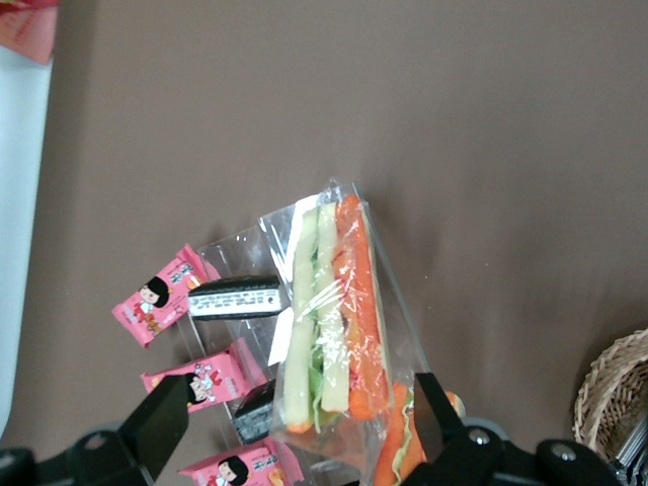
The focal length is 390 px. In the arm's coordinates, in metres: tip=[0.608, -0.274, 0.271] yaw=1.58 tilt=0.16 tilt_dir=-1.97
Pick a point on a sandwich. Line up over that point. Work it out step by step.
Sandwich: at (336, 315)
Spot straight below the gripper: (323, 341)
Offset right in the image ≈ 0.006 m
Offset up in the image ≈ 0.011 m
Image right, in the arm's axes = (cos(yaw), sin(yaw)) = (cos(1.58), sin(1.58)) = (-0.009, 1.000)
Image up, in the arm's axes = (-sin(yaw), cos(yaw)) = (-1.000, -0.009)
Move = offset right · image right + offset up · image up = 0.006 · (-0.009, 1.000) + 0.011 · (-1.000, -0.009) = (-0.011, 0.006) m
Target = tip + move = (0.608, -0.274) + (-0.011, 0.006) = (0.597, -0.268) m
Distance to move = √((-0.011)² + 0.006²) = 0.013 m
Lined up before moving (within 0.02 m)? 0.013 < 0.02, so yes
